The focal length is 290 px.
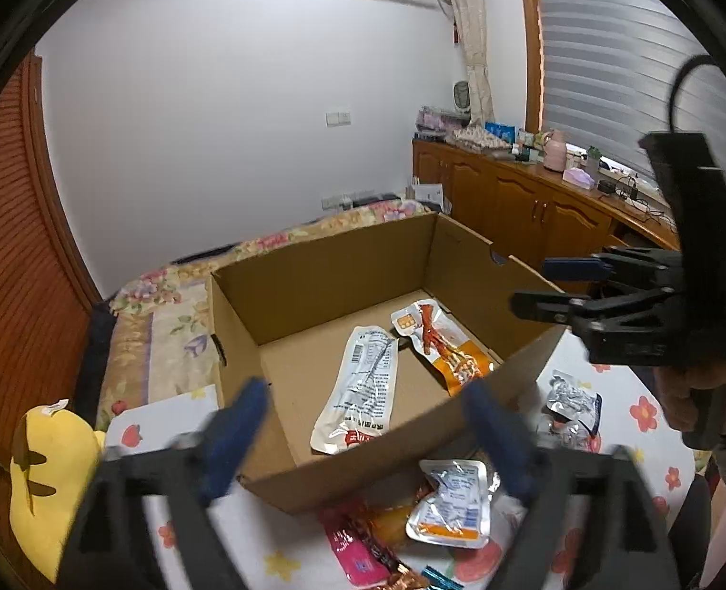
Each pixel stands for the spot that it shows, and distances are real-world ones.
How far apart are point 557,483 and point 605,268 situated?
0.596 feet

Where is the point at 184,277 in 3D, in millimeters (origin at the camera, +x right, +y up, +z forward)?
(-701, 74, 992)

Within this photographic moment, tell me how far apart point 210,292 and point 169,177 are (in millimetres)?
1725

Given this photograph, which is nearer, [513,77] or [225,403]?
[225,403]

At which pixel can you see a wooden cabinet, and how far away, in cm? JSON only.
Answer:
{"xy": [513, 200], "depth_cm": 139.3}

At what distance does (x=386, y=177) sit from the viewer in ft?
6.980

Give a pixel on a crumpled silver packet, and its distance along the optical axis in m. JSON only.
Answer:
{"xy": [571, 401], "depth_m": 0.253}

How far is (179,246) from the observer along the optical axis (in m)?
1.688

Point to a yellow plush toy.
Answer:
(50, 462)

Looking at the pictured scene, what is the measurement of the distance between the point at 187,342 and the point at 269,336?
541mm

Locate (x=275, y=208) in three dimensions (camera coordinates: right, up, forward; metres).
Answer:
(-0.605, 0.597, 1.893)

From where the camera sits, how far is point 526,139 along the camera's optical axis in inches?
56.77

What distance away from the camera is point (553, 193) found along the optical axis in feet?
3.716

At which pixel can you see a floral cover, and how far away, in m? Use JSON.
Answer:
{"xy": [155, 310], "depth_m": 0.820}

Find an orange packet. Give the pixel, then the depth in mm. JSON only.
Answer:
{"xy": [446, 348], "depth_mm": 333}

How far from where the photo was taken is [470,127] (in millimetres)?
1680

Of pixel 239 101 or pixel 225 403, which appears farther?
pixel 239 101

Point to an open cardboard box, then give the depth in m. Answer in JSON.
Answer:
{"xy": [322, 271], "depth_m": 0.355}

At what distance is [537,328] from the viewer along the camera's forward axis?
27.1cm

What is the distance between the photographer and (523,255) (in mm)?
1461

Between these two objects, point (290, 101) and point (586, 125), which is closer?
point (586, 125)

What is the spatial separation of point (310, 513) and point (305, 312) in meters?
0.243

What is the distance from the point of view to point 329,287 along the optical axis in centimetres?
37.2
